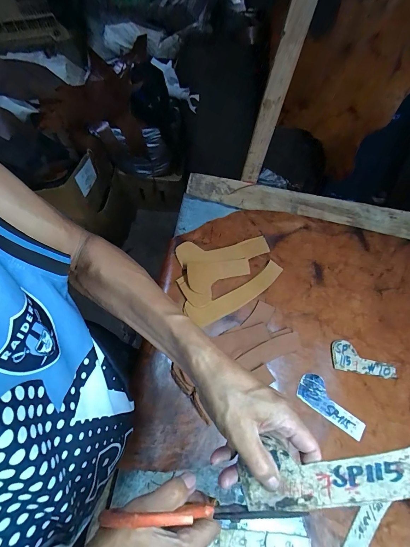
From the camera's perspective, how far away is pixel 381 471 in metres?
0.226

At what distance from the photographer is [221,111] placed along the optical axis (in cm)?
124.0

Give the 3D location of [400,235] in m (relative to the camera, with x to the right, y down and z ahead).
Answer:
(0.454, -0.087, 0.632)

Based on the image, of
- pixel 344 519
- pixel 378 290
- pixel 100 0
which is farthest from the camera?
pixel 100 0

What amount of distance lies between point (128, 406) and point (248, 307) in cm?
26.7

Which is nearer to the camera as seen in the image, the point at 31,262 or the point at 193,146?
the point at 31,262

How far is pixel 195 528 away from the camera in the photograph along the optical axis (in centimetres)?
25.1

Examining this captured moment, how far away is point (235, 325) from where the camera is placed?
50.2 cm

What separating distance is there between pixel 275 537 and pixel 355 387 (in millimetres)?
259

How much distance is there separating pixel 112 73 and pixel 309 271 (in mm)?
1263

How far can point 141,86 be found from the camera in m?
1.163

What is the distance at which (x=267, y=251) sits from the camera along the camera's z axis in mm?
572

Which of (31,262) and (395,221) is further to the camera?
(395,221)

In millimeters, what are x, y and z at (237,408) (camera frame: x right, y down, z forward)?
(28, 117, 235)

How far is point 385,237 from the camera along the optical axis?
61.9cm

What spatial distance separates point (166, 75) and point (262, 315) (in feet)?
3.930

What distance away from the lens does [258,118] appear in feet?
1.708

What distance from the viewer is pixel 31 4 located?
1084 millimetres

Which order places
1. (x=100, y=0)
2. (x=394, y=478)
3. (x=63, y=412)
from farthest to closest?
(x=100, y=0)
(x=63, y=412)
(x=394, y=478)

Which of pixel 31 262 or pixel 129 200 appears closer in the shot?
pixel 31 262

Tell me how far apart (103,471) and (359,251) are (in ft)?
1.991

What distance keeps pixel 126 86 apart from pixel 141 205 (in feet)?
1.838

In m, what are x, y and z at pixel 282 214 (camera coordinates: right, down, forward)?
(0.175, -0.134, 0.617)
